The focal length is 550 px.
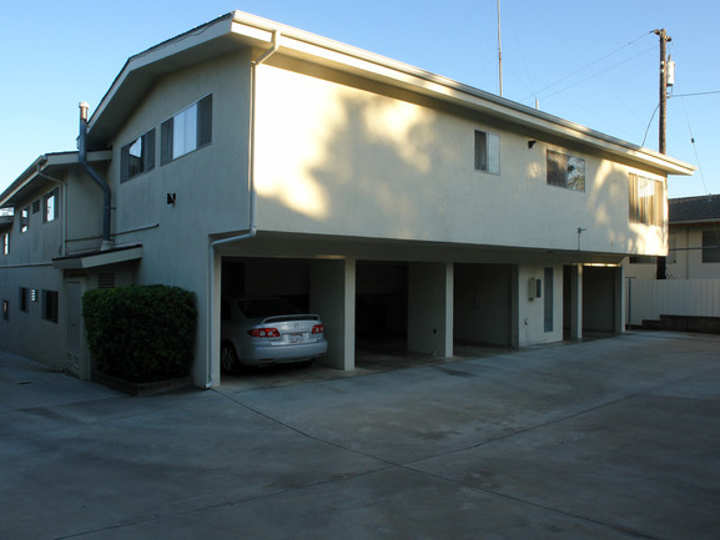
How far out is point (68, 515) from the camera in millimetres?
4320

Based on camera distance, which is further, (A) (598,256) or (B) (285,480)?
(A) (598,256)

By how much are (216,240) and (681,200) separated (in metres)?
24.8

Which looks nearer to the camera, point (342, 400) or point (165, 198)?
point (342, 400)

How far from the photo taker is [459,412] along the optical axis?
7.95 metres

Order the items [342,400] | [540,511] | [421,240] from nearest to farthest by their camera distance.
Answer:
[540,511] → [342,400] → [421,240]

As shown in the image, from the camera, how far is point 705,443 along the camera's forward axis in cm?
636

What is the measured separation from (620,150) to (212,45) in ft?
37.0

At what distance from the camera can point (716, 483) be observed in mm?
5038

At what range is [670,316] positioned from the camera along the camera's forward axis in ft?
64.1

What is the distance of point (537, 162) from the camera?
13.0 metres

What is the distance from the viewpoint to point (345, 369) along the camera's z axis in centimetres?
1081

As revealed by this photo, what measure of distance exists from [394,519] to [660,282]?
1880cm

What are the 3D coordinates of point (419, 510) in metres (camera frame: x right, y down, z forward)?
(0.48, 1.94, 4.42)

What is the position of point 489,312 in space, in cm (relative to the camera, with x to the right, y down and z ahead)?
(361, 118, 1534)

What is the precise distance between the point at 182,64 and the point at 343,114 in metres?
3.18

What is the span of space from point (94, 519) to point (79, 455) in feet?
6.36

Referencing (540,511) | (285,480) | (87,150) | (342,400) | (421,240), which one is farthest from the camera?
(87,150)

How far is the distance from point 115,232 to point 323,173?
7.49m

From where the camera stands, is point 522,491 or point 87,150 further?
point 87,150

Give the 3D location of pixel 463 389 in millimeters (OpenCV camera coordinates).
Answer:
(1772, 2050, 9420)

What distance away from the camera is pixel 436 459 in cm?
582

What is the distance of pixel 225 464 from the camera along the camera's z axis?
5.64m
